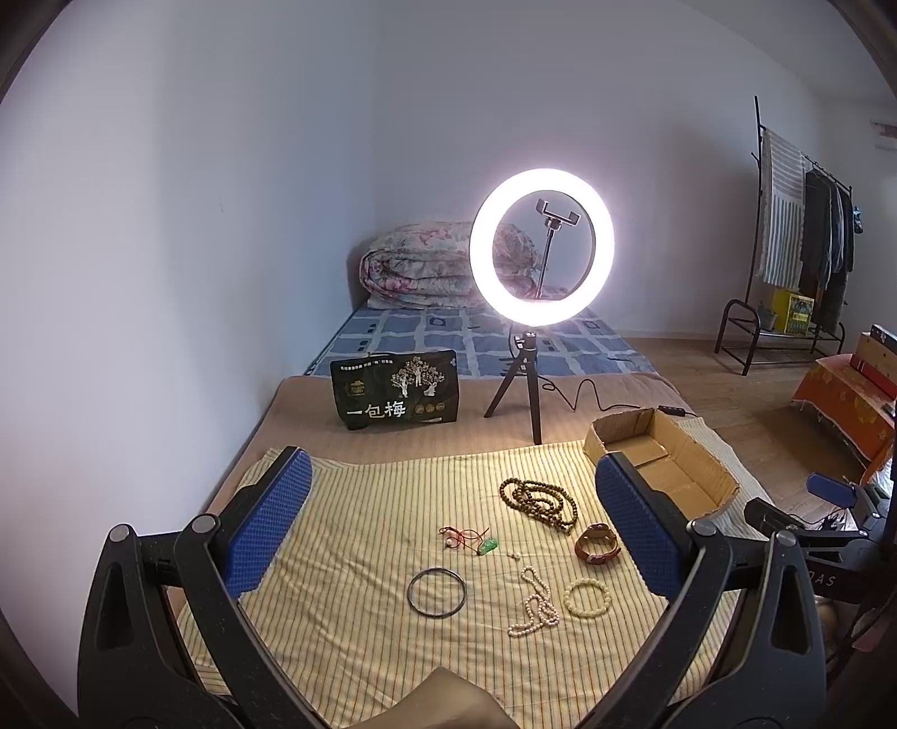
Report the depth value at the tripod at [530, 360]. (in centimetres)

About 60.6 cm.

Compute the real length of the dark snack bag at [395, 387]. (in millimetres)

My estimate is 234 mm.

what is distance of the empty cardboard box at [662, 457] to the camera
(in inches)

Close to 20.9 in.

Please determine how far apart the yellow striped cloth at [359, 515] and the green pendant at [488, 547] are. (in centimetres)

Straight line: 18.8 cm.

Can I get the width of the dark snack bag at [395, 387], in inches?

About 5.1 in.

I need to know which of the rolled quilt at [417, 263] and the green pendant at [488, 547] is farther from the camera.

The rolled quilt is farther.

